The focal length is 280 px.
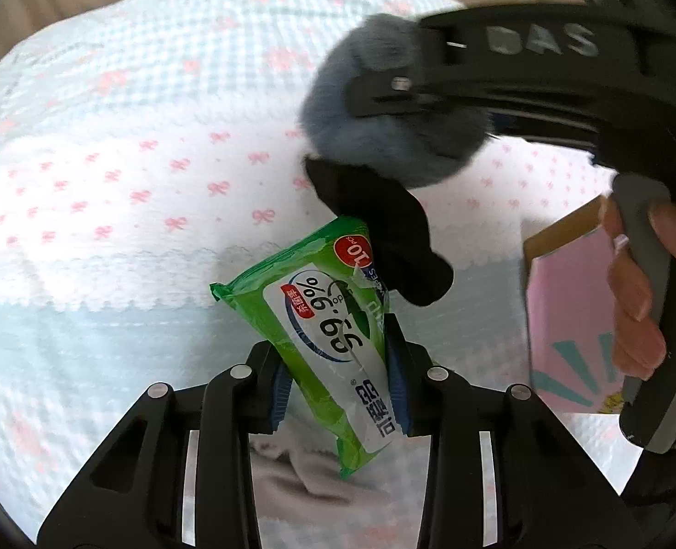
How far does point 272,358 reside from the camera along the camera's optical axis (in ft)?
0.316

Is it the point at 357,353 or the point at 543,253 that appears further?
the point at 543,253

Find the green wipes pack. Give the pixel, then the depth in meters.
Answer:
(322, 326), 0.100 meters

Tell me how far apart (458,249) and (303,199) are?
0.407ft

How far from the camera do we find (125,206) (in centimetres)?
15.9

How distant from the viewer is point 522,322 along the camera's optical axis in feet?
0.653

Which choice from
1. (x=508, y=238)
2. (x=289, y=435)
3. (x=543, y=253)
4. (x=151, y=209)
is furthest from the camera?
(x=508, y=238)

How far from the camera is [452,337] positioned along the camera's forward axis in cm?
18.2

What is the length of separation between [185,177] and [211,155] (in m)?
0.027

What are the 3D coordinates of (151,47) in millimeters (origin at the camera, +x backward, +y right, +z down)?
(-215, -247, -287)

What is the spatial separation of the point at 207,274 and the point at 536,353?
0.837 ft

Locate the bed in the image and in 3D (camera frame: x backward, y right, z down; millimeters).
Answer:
(110, 197), at (-158, -172, -54)

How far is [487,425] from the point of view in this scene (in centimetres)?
6.8

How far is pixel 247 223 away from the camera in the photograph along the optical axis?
0.579 ft

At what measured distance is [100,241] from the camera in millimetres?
147

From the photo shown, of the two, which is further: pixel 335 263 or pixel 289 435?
pixel 289 435

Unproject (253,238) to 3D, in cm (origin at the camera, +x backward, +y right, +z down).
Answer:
(-17.4, -5.4, -2.3)

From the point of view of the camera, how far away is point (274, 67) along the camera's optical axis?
235 millimetres

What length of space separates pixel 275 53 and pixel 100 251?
10.74 inches
